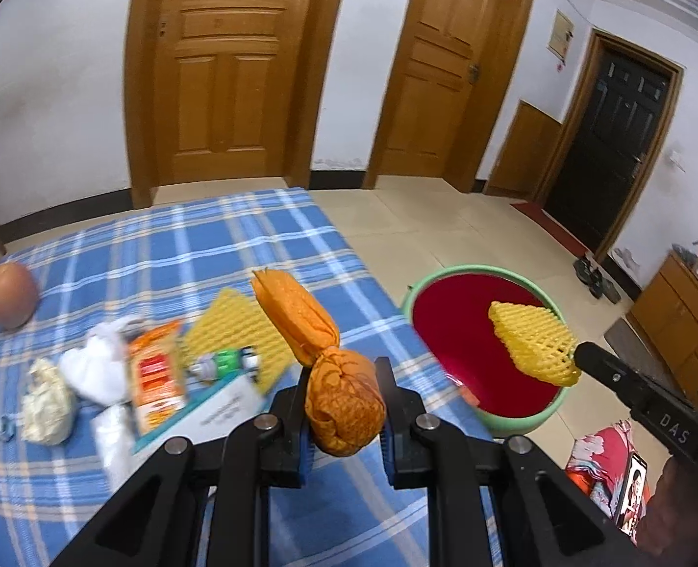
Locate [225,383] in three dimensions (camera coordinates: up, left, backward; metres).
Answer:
(-0.059, 0.072, -0.159)

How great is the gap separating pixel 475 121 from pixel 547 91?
2.673 feet

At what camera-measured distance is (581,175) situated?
2.038 meters

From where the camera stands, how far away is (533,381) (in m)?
0.367

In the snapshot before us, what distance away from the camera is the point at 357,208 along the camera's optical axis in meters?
1.612

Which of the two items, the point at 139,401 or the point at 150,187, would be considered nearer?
the point at 139,401

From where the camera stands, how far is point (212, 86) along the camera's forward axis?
1.204 m

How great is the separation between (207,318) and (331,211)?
53.82 inches

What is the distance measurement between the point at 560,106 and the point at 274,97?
2419 millimetres

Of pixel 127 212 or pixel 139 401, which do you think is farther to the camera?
pixel 127 212

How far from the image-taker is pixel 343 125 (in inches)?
57.62

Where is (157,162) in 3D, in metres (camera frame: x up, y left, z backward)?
(0.679, 1.072, -1.343)

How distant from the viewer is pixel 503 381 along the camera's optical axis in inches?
17.51

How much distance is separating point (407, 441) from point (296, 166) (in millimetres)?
1636

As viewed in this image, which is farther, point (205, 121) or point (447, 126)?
point (447, 126)

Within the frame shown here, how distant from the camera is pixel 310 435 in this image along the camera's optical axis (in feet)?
0.270

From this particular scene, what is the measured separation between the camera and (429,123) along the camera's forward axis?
1.894 metres

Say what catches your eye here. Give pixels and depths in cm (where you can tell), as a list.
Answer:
- apple (10, 296)
- white box (218, 409): 14.9 cm
- orange packet (157, 380): 16.6 cm
- blue checked desk (208, 253): 30.1 cm
